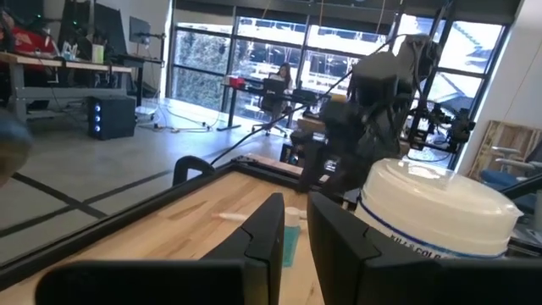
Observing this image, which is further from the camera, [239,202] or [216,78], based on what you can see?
[216,78]

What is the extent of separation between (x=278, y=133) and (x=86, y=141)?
2651 mm

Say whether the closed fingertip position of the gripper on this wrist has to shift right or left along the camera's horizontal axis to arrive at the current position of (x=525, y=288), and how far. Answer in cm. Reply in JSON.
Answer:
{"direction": "right", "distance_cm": 2.3}

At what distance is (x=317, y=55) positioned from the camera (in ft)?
14.364

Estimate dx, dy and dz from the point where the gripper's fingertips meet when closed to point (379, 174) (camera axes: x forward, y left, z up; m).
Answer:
(0.107, -0.075, 0.003)

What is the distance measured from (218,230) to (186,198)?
0.403 ft

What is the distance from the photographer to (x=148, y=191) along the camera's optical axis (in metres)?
2.281

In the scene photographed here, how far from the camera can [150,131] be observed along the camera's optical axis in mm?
3860

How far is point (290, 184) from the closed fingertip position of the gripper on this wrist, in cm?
59.9

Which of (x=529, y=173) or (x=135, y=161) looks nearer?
(x=529, y=173)

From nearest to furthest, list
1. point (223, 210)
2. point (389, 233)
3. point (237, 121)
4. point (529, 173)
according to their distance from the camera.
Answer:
point (389, 233) < point (223, 210) < point (529, 173) < point (237, 121)

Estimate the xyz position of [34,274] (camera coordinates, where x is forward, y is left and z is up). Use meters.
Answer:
(0.315, 0.277, -0.139)

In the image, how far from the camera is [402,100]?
428 millimetres

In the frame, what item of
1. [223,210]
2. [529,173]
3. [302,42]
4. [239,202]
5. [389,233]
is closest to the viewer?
[389,233]

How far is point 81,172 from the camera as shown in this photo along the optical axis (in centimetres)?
239.1

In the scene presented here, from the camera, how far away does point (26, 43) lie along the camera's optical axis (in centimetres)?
276.0

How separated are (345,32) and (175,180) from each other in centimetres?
423.0

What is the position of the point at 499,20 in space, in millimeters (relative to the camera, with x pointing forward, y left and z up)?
(3429, -2865, 1698)

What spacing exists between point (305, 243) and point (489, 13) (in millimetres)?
4466

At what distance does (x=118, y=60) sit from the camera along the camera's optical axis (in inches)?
139.35

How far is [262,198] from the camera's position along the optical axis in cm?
61.7

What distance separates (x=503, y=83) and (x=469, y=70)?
1.363ft

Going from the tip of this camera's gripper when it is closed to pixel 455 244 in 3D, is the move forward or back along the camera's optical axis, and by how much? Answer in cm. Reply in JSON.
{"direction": "forward", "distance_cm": 6.8}

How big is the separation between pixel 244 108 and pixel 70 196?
10.480ft

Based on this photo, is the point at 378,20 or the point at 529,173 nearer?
the point at 529,173

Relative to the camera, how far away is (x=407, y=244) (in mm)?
189

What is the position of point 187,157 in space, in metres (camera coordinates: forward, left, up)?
(0.652, 0.203, -0.005)
